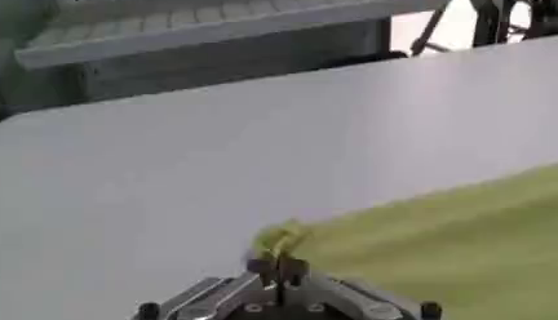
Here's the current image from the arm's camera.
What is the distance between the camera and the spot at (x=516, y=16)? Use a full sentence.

From the viewpoint of this photo, the spot at (x=516, y=16) is 114.2 cm away.

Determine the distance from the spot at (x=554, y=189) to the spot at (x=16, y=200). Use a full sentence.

The real-world distance between the spot at (x=554, y=189) and the spot at (x=16, y=200) is approximately 35.3 cm.

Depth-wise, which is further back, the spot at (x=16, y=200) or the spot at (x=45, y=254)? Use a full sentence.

Comparing the spot at (x=45, y=254) and the spot at (x=16, y=200), the more distant object is the spot at (x=16, y=200).

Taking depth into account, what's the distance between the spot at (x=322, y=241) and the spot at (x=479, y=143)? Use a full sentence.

Between the spot at (x=322, y=241) and the spot at (x=479, y=143), the distance is 15.7 cm.

